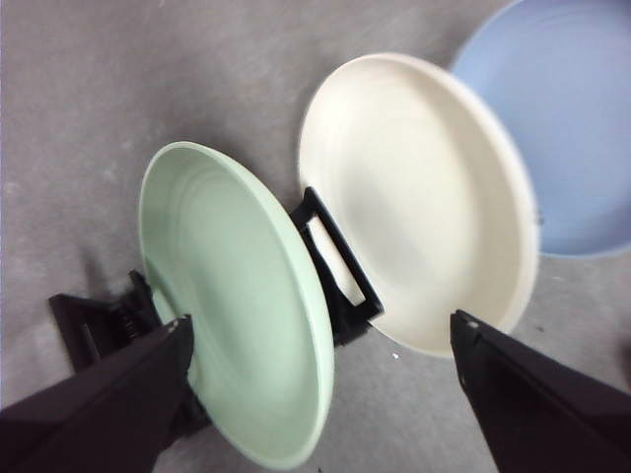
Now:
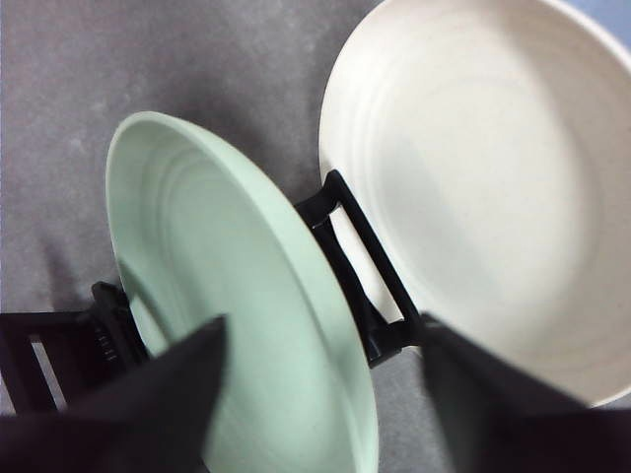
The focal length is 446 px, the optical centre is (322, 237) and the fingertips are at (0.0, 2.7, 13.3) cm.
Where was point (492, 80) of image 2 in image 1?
[416, 121]
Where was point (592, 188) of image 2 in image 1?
[480, 194]
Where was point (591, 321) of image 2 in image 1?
[489, 288]
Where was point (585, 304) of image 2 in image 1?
[485, 276]
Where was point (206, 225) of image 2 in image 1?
[216, 225]
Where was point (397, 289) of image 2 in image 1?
[361, 278]
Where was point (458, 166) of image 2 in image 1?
[399, 182]
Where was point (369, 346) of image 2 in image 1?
[341, 325]
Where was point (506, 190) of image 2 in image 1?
[431, 199]
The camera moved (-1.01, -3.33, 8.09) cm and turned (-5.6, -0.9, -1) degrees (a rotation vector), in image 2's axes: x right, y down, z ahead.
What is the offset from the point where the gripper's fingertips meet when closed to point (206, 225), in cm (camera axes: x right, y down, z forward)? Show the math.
In image 1: (216, 225)
Lens distortion: small
Without the rotation = (216, 225) rotated by (5.6, 0.9, 1) degrees = (223, 179)
Shift in y = 179 - 225 = -46 px
Pixels from centre = 179 - 237 = -58 px
Depth = (focal length * move down - pixels from centre * move ahead) / shift = (446 * (-3.33) - (-58) * 8.09) / (-46) = (-1485.18 - (-469.22)) / (-46) = -1015.96 / (-46) = 22.1 cm
Right of the camera = (x - centre x) * depth / focal length = (206 - 322) * 22.1 / 446 = -5.7 cm
Down from the camera = (y - centre y) * depth / focal length = (225 - 237) * 22.1 / 446 = -0.6 cm
Offset = (right, down, depth) - fingertips = (-5.7, -0.6, 22.1) - (0.0, 2.7, 13.3) = (-5.7, -3.3, 8.8) cm
Would closing now pinch that exact spot? no
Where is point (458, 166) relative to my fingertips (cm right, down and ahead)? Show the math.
In image 1: (399, 182)
Lens distortion: small
Without the rotation = (399, 182) rotated by (5.6, 0.9, 1) degrees = (409, 138)
Shift in x = 409 - 458 = -49 px
Pixels from centre = 409 - 322 = 87 px
Depth = (focal length * move right - pixels from centre * move ahead) / shift = (446 * (-1.01) - 87 * 8.09) / (-49) = (-450.46 - 703.83) / (-49) = -1154.29 / (-49) = 23.6 cm
Right of the camera = (x - centre x) * depth / focal length = (458 - 322) * 23.6 / 446 = 7.2 cm
Down from the camera = (y - centre y) * depth / focal length = (166 - 237) * 23.6 / 446 = -3.8 cm
Offset = (right, down, depth) - fingertips = (7.2, -3.8, 23.6) - (0.0, 2.7, 13.3) = (7.2, -6.5, 10.3) cm
Would closing now pinch that exact spot? no
